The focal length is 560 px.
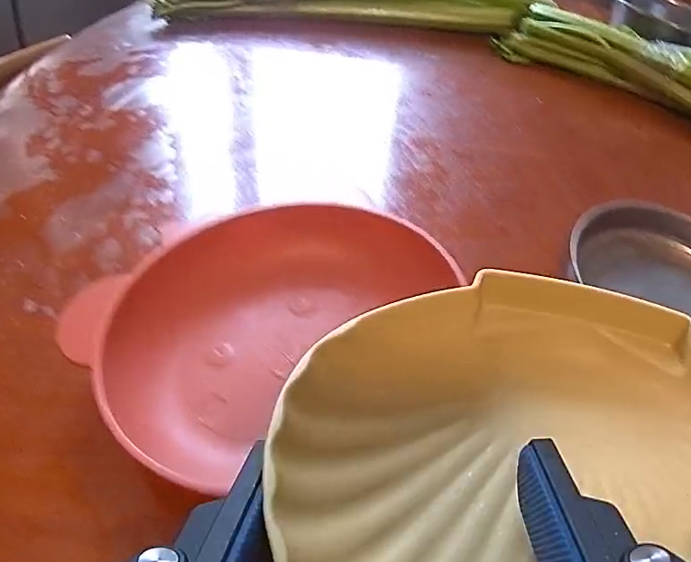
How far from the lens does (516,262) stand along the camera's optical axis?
281mm

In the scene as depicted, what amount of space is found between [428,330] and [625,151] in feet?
1.041

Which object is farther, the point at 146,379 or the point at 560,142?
the point at 560,142

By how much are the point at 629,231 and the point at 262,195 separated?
21.3cm

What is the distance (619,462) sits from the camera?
0.135m

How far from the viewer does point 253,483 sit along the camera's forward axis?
10.2 cm

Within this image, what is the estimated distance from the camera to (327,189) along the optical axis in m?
0.317

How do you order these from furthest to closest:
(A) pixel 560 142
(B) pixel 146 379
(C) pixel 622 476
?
(A) pixel 560 142 > (B) pixel 146 379 > (C) pixel 622 476

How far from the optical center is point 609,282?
0.268 metres

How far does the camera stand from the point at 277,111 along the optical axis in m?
0.380

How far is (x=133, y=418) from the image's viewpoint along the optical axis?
0.186m

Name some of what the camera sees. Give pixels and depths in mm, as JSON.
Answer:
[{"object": "pink plate", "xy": [234, 346], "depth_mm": 231}]

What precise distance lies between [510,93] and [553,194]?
0.458 ft

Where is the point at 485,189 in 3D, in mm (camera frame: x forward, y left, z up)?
(325, -84, 56)

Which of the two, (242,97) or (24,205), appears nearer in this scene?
(24,205)

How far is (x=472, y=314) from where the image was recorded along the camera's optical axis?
0.154 meters

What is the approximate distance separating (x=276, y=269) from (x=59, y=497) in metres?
0.139

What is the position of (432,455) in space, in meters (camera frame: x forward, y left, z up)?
(0.133, -0.021, -0.044)
